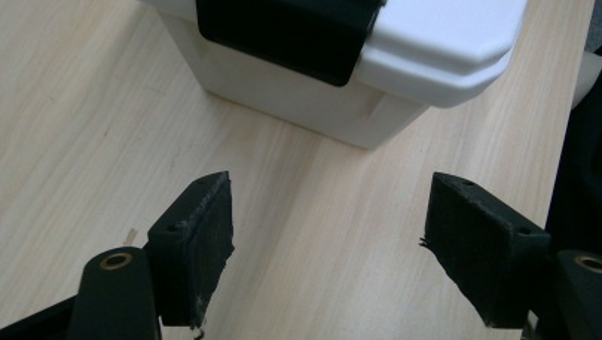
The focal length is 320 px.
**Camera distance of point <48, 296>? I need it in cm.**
~22.2 centimeters

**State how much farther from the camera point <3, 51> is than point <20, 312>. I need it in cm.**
~4.5 centimeters

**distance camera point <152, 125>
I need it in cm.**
~25.3 centimeters

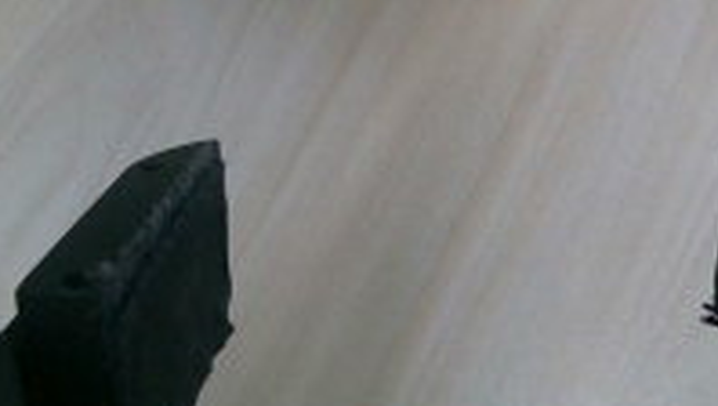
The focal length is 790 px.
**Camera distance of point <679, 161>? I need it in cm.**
~21.3 centimeters

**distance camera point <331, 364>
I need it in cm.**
~20.4 centimeters

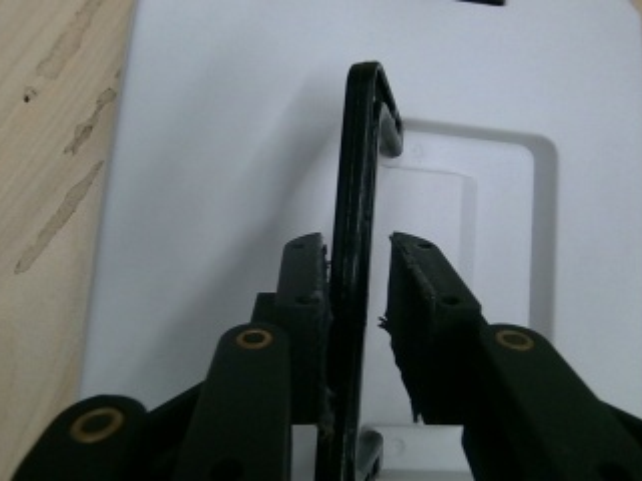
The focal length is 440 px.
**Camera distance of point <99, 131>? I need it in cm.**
~15.9 centimeters

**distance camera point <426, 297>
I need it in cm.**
~7.7 centimeters

